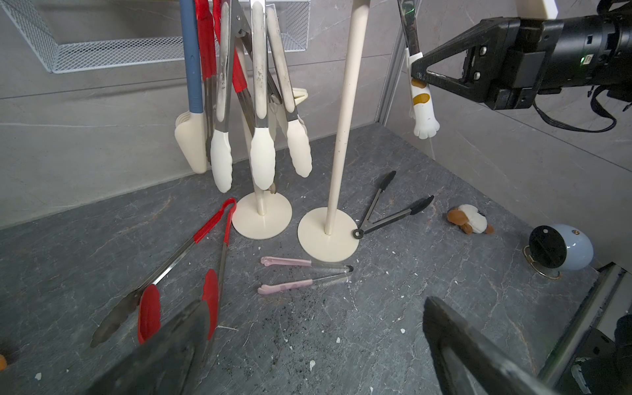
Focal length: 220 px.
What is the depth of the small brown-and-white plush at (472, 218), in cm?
53.2
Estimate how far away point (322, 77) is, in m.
0.688
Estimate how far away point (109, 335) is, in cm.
34.3
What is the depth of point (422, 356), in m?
0.352
